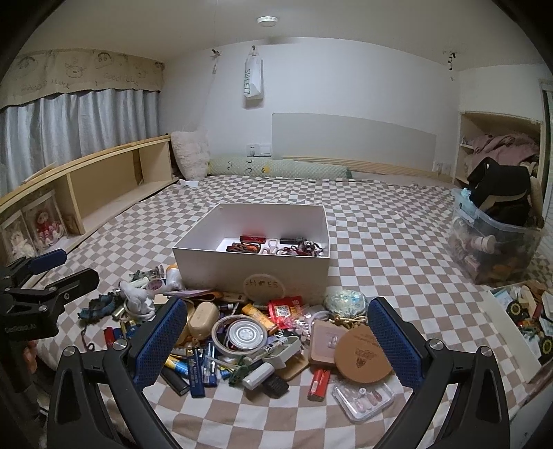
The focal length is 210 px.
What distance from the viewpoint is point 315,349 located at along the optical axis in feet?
0.927

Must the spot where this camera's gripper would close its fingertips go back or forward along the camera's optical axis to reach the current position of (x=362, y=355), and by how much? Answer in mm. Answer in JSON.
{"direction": "forward", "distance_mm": 130}

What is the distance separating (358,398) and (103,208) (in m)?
1.233

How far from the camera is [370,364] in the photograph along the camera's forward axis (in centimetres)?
24.5

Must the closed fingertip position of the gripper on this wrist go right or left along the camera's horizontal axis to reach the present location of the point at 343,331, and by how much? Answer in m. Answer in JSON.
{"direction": "right", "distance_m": 0.104}

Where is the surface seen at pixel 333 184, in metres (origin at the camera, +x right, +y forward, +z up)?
(0.308, 1.143, 0.297)

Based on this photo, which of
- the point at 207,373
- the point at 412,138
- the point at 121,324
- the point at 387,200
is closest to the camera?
the point at 207,373

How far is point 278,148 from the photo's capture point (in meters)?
1.327

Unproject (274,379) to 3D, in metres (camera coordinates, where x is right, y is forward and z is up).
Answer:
(-0.006, 0.246, -0.195)

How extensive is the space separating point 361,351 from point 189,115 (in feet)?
5.359

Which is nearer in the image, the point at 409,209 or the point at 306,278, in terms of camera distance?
the point at 306,278

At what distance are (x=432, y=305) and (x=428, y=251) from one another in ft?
0.818

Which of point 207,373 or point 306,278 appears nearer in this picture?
point 207,373

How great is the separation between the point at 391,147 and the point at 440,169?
0.450 meters

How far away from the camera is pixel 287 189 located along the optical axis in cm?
106.6

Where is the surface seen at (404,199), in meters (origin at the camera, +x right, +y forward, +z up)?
(0.637, 0.937, 0.191)

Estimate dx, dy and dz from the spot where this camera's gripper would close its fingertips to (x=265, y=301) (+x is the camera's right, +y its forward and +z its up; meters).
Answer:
(-0.026, 0.275, -0.089)

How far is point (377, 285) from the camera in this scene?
446mm

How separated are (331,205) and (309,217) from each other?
12.62 inches

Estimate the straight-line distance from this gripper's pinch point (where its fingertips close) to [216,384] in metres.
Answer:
0.235

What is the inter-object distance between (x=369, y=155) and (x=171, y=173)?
1.272 m

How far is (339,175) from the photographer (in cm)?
122.6

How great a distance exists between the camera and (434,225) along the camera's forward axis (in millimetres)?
691

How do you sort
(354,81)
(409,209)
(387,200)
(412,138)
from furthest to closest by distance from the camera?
(412,138) > (354,81) > (387,200) > (409,209)

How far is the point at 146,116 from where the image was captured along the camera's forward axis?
3.719 feet

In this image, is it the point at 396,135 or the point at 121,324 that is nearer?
the point at 121,324

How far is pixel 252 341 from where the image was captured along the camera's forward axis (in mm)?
293
